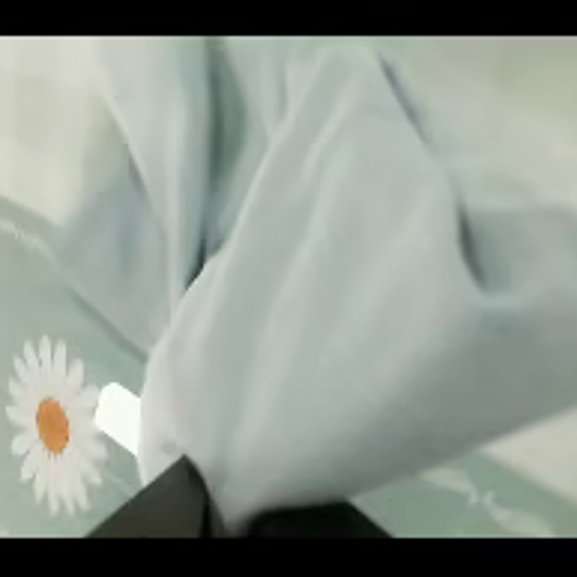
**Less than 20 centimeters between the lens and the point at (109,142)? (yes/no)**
no

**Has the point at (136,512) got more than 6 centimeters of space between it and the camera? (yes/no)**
yes

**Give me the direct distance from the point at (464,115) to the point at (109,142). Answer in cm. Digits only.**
19.2

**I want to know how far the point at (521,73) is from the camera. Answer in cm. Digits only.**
26.2

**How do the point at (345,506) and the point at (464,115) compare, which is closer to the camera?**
point at (345,506)

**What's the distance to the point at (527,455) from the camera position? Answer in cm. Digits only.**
28.2

